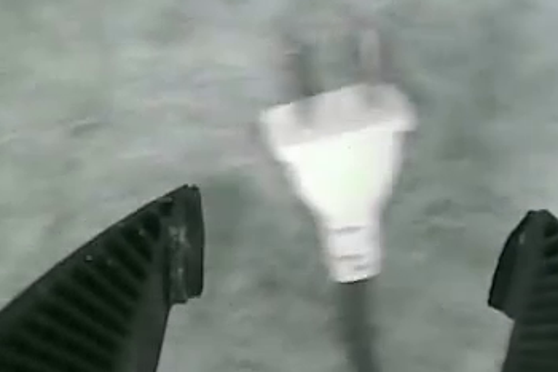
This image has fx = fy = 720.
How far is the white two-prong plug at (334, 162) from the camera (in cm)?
13.6
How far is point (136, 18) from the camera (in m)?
0.124
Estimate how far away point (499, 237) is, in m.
0.149
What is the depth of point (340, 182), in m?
0.140
